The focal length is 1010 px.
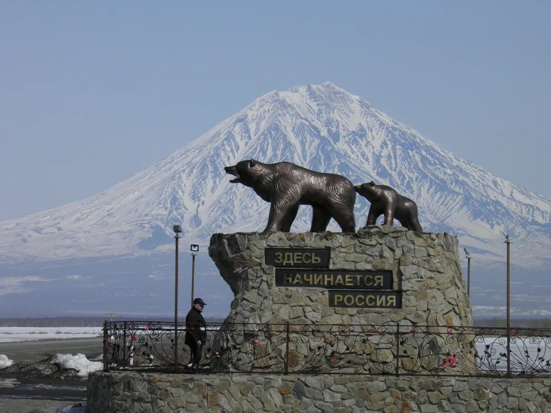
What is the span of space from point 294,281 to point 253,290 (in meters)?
0.75

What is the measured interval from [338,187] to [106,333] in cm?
528

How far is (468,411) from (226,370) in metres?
4.14

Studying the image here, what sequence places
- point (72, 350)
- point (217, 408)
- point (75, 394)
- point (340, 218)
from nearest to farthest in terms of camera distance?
point (217, 408)
point (340, 218)
point (75, 394)
point (72, 350)

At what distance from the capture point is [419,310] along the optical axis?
17.9m

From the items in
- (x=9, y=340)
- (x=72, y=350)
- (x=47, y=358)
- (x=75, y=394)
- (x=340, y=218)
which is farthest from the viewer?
(x=9, y=340)

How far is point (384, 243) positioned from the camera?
59.3ft

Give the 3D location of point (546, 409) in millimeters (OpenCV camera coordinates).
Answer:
(4459, 3349, 16641)

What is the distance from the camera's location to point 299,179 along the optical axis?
19469 mm

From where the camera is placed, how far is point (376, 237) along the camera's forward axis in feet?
59.3

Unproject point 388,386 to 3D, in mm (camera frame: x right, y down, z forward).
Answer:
(1831, 2925, 16406)

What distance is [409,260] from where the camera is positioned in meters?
18.0

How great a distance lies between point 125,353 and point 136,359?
904cm

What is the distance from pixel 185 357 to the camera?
26031 mm

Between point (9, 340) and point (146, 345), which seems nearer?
point (146, 345)

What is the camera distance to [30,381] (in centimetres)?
2867

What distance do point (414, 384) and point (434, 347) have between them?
4.47ft

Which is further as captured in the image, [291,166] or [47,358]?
[47,358]

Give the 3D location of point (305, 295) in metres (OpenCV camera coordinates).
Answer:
(0.53, 1.57, 17.88)

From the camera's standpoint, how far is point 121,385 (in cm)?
1667

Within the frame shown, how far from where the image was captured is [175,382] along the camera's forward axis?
16.3 m

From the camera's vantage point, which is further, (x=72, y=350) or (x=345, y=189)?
(x=72, y=350)

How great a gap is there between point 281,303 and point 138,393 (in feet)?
9.96
